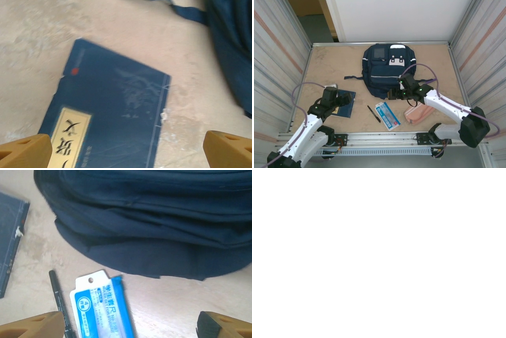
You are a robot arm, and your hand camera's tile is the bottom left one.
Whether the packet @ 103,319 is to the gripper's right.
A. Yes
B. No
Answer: B.
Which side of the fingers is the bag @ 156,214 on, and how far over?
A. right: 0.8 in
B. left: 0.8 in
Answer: A.
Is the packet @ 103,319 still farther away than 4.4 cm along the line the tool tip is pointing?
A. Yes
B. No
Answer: A.
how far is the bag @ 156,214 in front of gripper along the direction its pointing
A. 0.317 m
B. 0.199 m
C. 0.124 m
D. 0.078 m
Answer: D.
